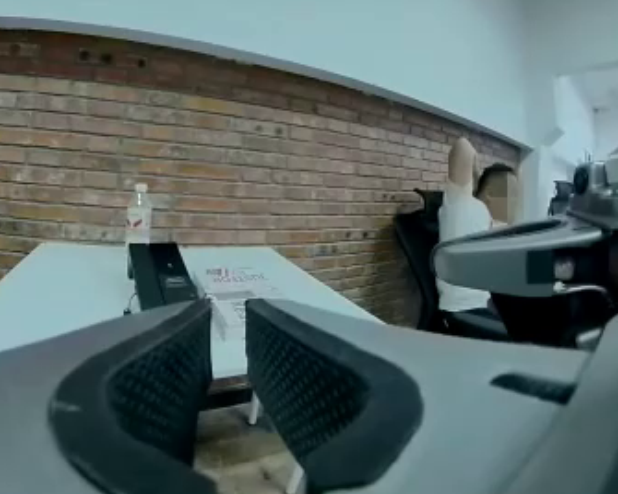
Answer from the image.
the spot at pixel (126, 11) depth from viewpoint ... 0.471 m
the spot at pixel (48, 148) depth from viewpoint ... 0.571 m
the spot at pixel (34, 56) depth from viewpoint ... 0.441 m
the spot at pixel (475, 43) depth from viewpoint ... 1.397 m
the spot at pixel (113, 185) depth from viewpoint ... 0.722 m
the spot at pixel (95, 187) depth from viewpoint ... 0.691 m
